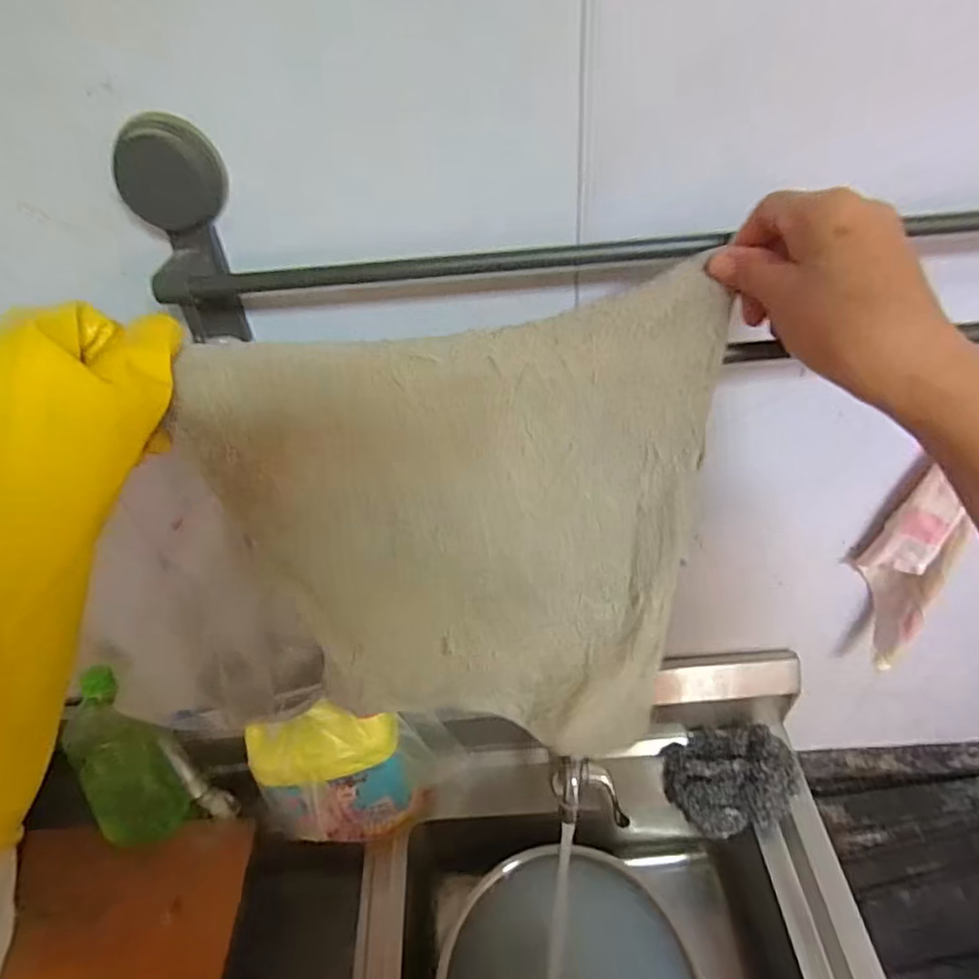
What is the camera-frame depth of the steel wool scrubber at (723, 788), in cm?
72.5
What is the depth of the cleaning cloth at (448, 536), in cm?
42.4
